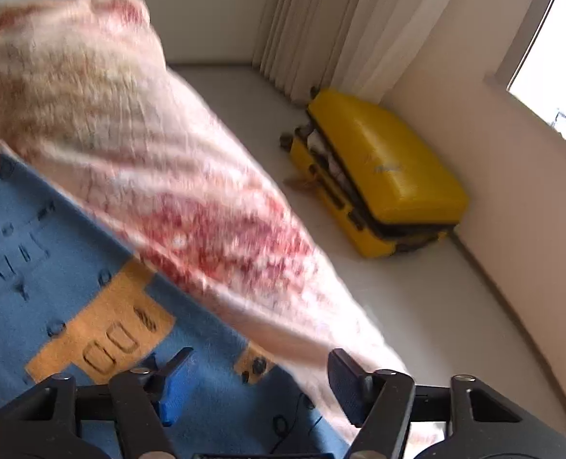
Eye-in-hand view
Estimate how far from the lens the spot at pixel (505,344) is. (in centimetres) 113cm.
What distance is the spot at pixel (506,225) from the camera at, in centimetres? 113cm.
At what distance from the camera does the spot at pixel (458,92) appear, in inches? 46in.
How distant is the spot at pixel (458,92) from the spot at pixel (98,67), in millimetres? 1269mm.
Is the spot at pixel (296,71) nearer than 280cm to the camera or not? Yep.
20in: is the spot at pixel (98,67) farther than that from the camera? Nope.
